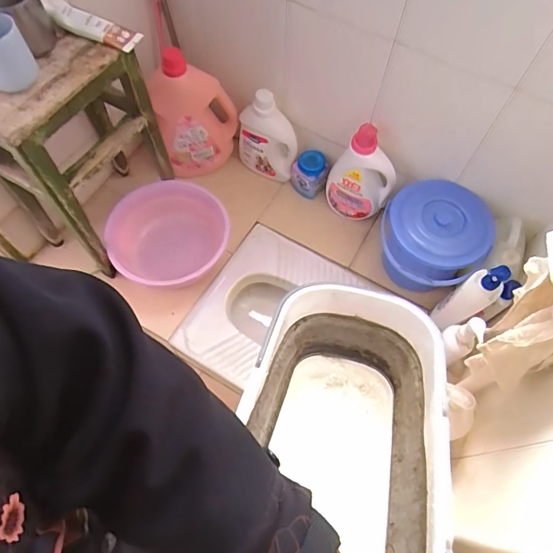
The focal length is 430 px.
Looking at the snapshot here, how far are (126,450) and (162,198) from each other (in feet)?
3.635

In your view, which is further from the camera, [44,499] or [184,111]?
[184,111]

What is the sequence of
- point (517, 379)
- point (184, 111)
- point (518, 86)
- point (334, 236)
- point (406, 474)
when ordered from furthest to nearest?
point (334, 236) > point (184, 111) > point (518, 86) > point (517, 379) > point (406, 474)

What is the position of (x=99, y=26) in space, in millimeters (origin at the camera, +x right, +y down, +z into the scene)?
(-328, -466, 809)

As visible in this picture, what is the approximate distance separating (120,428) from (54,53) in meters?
0.839

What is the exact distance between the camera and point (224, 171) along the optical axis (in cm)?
136.2

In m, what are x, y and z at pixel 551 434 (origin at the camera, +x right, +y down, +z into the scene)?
(0.362, 0.208, 0.573)

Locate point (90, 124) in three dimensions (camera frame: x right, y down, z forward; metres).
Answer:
(-0.486, -0.397, 1.138)

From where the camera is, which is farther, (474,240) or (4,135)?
(474,240)

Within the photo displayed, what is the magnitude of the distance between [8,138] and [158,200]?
516 millimetres

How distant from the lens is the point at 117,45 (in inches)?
32.16

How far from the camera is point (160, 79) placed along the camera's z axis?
1082mm

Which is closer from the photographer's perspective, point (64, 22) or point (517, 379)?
point (517, 379)

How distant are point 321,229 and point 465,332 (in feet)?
1.756

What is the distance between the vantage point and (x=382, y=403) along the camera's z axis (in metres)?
0.749

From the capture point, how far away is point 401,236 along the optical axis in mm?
1045

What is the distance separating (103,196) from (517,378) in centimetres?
122.3

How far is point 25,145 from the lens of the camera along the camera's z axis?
0.762 m

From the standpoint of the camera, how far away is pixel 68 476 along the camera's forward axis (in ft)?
0.643

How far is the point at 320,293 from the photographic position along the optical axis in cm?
71.1

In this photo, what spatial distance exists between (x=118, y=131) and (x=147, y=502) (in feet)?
2.929

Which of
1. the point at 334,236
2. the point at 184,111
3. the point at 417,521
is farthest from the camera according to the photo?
the point at 334,236

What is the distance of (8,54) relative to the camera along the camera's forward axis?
0.748 m
